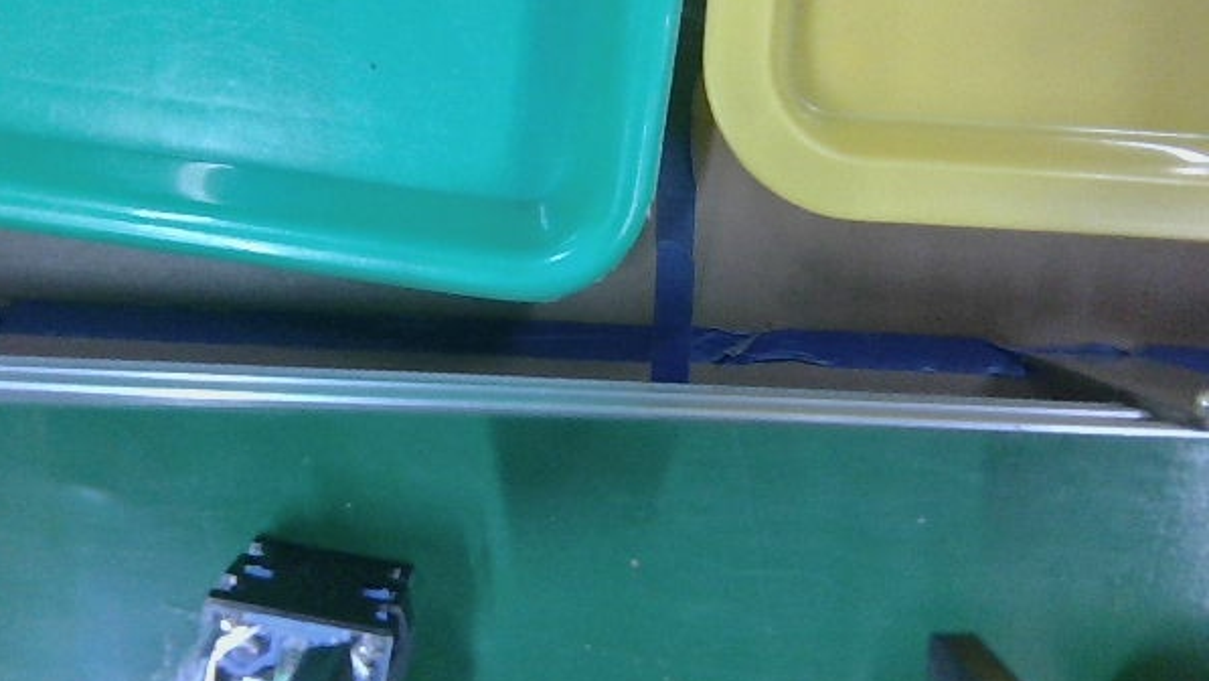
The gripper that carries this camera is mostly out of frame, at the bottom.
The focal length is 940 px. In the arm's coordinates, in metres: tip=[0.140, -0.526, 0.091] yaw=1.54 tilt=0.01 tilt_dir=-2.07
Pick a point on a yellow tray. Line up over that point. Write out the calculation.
Yellow tray: pixel (958, 27)
Going straight down, the gripper lands at: (625, 595)
Error right in the image ≈ 0.086 m
Error up in the image ≈ 0.120 m
Image right, in the arm's axes = (cos(yaw), sin(yaw)) = (cos(1.54), sin(1.54)) = (0.031, 1.000)
Image up, in the arm's axes = (-sin(yaw), cos(yaw)) = (-1.000, 0.031)
Move = error right × image right + error up × image up = 0.086 × (0.031, 1.000) + 0.120 × (-1.000, 0.031) = (-0.117, 0.090) m
New position = tip + move = (0.140, -0.526) + (-0.117, 0.090) = (0.023, -0.436) m
Length of the move = √((-0.117)² + 0.090²) = 0.148 m
Lined up before moving (within 0.02 m)? 0.148 ≥ 0.02, so no
